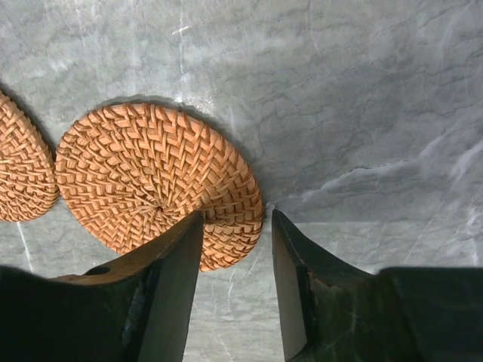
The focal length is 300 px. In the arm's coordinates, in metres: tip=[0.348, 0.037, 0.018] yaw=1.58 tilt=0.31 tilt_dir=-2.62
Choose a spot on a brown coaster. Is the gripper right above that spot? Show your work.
Brown coaster: at (138, 166)
Going straight down, the gripper lands at: (236, 216)
Gap right in the image ≈ -0.046 m
Gap up in the image ≈ 0.027 m
Image right, in the arm's axes = (cos(yaw), sin(yaw)) = (cos(1.58), sin(1.58)) = (-0.009, 1.000)
Image up, in the arm's axes = (-sin(yaw), cos(yaw)) = (-1.000, -0.009)
Move = gap right · image right + gap up · image up = -0.046 · (-0.009, 1.000) + 0.027 · (-1.000, -0.009) = (-0.027, -0.046) m
Goal = tip + move = (0.348, 0.037) + (-0.027, -0.046) = (0.321, -0.009) m
Distance to move = √((-0.027)² + (-0.046)²) = 0.053 m
Lined up (within 0.02 m)? 0.053 ≥ 0.02, so no
